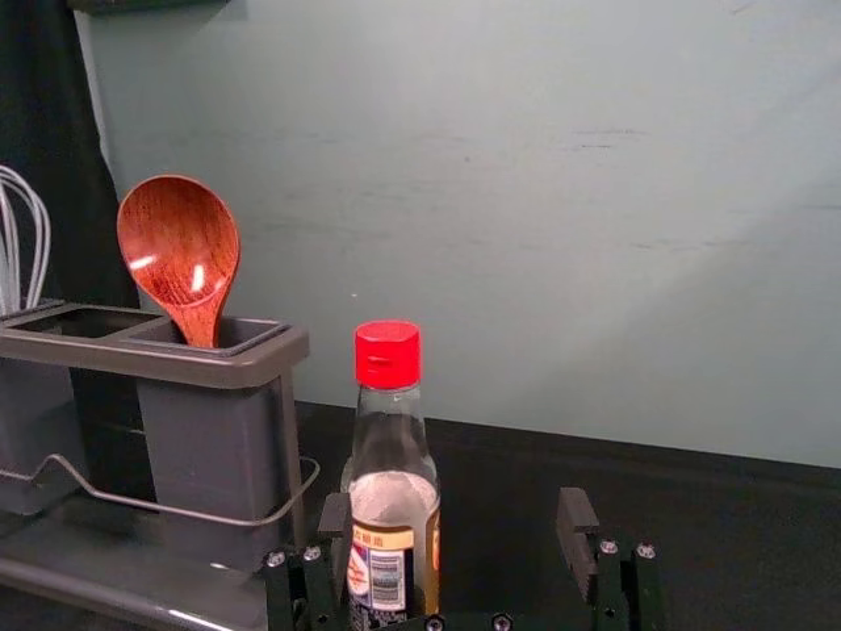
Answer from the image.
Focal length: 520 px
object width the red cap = 0.03 meters
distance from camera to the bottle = 0.24 meters
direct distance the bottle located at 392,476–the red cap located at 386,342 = 0.07 meters
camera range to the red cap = 0.21 meters
